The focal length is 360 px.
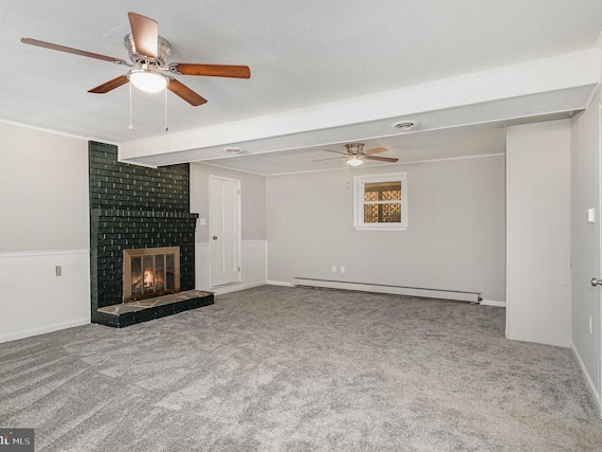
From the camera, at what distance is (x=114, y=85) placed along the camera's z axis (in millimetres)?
2419

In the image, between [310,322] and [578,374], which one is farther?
[310,322]

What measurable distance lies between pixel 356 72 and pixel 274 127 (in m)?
1.26

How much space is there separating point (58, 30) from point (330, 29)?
164 centimetres

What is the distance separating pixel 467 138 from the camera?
15.8ft

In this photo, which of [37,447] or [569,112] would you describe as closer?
[37,447]

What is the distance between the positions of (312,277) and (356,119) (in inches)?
187

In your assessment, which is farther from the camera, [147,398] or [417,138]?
[417,138]

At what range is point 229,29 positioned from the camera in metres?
2.20

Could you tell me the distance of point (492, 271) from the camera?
584 centimetres

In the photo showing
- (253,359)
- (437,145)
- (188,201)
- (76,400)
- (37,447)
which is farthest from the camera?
(188,201)

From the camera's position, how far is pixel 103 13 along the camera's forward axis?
202cm

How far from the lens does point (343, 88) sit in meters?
3.12

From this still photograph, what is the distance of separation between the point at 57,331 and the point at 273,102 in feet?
12.4

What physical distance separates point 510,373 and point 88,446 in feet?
10.4

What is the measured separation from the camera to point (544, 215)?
3804 millimetres

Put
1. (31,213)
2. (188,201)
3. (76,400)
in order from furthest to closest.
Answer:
(188,201), (31,213), (76,400)

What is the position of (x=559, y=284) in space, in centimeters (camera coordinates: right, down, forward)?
(265, 60, 375)

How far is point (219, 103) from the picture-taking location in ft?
11.4

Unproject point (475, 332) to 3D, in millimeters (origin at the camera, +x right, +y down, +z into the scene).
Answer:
(2051, 1254, 4286)

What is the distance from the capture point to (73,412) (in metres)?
2.46

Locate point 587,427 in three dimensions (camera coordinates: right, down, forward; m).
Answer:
(1.79, 1.25, 2.28)

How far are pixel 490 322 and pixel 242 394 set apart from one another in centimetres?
353
